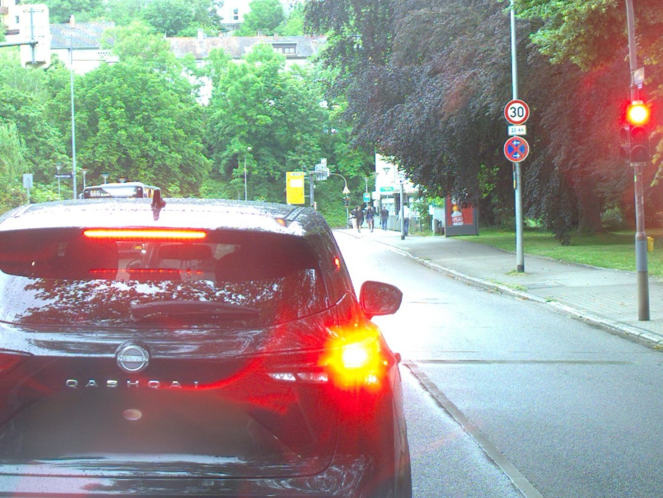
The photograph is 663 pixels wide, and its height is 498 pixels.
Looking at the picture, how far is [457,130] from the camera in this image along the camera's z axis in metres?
58.1

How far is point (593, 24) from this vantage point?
31.9m

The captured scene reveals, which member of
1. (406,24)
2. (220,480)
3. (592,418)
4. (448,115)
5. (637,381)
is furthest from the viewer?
(406,24)

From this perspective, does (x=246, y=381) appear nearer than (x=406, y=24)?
Yes

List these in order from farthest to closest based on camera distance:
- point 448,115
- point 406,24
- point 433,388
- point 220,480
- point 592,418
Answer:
point 406,24 > point 448,115 > point 433,388 > point 592,418 > point 220,480

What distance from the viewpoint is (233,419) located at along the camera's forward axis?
5118 millimetres

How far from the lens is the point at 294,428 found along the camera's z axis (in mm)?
5153

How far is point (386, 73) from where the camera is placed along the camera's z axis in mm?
57864

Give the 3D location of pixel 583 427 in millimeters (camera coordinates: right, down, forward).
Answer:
(1908, 1338, 12443)

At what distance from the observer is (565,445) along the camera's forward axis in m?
11.4

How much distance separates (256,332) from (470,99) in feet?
150

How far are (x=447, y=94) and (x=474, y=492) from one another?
4542 cm

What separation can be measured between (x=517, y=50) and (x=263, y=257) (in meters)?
38.5

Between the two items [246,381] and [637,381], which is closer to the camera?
[246,381]

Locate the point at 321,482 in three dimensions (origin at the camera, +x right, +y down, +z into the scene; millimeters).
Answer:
(-31, 736, 5198)

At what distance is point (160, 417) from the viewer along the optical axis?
5.11 metres

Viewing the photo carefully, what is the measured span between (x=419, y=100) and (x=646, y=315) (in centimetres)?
3866

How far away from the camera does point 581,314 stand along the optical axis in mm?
25916

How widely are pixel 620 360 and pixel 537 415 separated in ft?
18.0

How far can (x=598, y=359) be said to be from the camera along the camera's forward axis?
722 inches

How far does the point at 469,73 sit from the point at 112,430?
50.5 meters

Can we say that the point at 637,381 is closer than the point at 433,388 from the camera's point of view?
No

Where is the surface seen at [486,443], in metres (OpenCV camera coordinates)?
(1.08, 1.35, 11.47)
